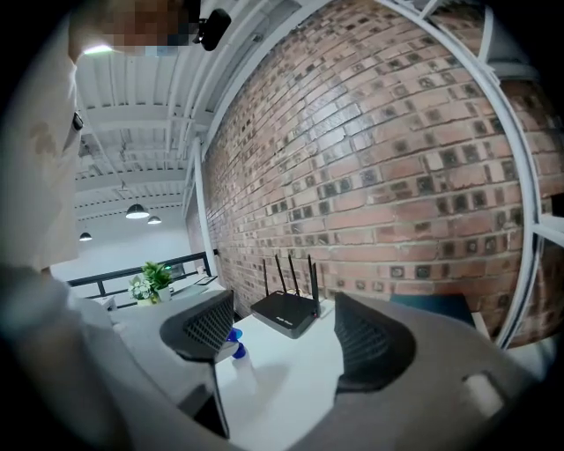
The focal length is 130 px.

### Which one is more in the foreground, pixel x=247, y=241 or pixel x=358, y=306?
Pixel x=358, y=306 is nearer.

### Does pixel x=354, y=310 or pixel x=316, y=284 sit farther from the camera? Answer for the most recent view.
Pixel x=316, y=284 is further.

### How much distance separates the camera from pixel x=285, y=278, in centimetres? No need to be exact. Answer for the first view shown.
It's roughly 70 cm from the lens.

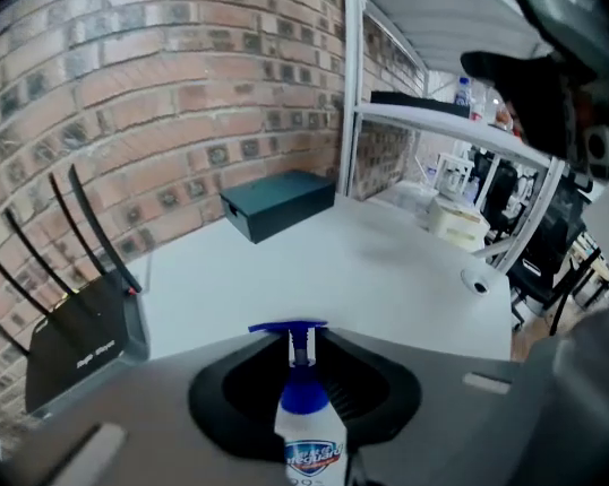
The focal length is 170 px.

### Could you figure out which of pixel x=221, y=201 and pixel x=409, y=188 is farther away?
It's pixel x=409, y=188.

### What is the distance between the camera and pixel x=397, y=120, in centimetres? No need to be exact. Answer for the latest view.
44 cm, roughly.

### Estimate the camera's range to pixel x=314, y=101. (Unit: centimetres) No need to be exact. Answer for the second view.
41 cm.

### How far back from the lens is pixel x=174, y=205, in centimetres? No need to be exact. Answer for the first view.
Depth: 367 cm.

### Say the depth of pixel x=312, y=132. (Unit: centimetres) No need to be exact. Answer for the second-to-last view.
47 cm from the camera.

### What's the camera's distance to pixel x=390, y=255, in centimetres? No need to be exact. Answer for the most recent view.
Depth: 30 cm.

